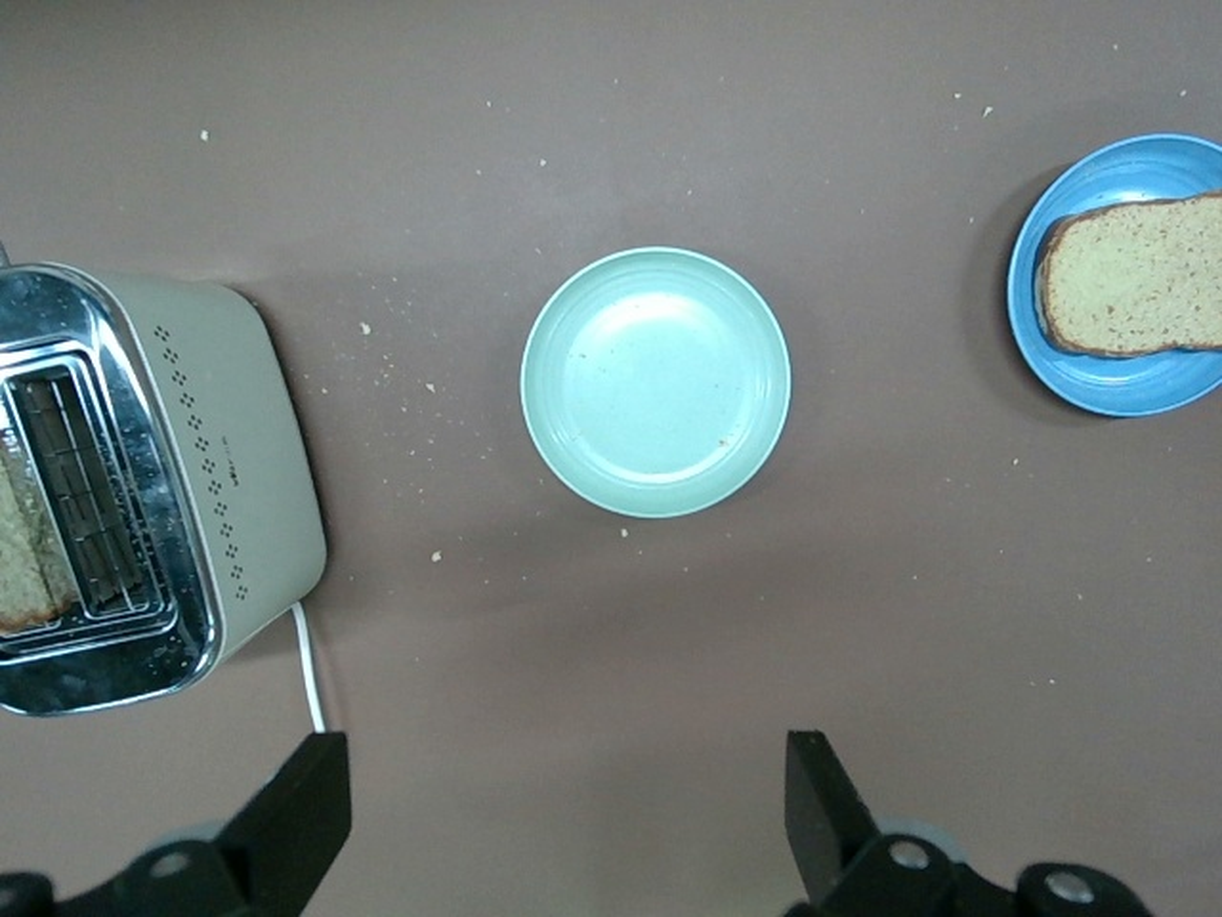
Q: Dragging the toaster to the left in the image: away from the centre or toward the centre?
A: away from the centre
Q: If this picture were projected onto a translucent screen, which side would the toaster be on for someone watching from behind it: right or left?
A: right
